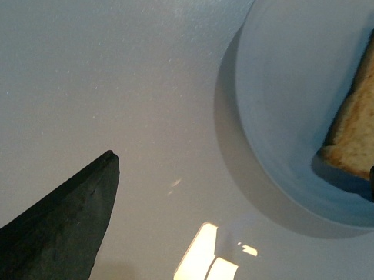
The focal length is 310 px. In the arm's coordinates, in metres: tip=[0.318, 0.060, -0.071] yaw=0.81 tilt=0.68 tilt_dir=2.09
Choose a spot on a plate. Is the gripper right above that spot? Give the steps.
Plate: pixel (300, 65)
Going straight down, the gripper lands at: (186, 149)
Error right in the image ~ 0.079 m
Error up in the image ~ 0.062 m
Image right, in the arm's axes = (cos(yaw), sin(yaw)) = (cos(0.81), sin(0.81)) = (0.689, 0.724)
Image up, in the arm's axes = (-sin(yaw), cos(yaw)) = (-0.724, 0.689)
Move = error right * image right + error up * image up = 0.079 * (0.689, 0.724) + 0.062 * (-0.724, 0.689) = (0.010, 0.100) m
Goal = tip + move = (0.318, 0.060) + (0.010, 0.100) = (0.328, 0.160) m
Length of the move = sqrt(0.010**2 + 0.100**2) = 0.100 m
Lined up (within 0.02 m)? 0.100 >= 0.02, so no
